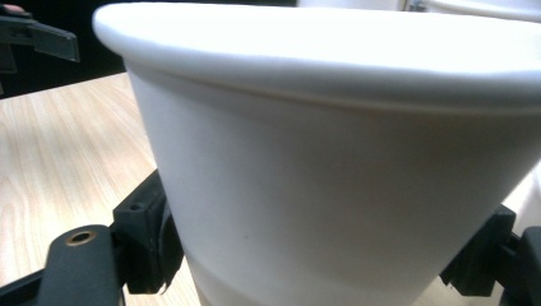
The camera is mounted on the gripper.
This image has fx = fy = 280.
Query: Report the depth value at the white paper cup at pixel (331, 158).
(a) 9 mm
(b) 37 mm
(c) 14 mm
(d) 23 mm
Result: (b) 37 mm
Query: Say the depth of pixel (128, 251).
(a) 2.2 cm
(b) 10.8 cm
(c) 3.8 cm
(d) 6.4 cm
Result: (d) 6.4 cm
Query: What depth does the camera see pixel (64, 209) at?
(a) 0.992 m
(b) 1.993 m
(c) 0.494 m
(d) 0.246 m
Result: (d) 0.246 m
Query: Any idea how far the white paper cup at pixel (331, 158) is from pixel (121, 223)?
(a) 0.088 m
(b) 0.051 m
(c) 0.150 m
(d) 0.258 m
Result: (b) 0.051 m
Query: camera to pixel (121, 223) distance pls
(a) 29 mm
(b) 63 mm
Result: (b) 63 mm
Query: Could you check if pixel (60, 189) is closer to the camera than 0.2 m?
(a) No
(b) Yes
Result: (a) No
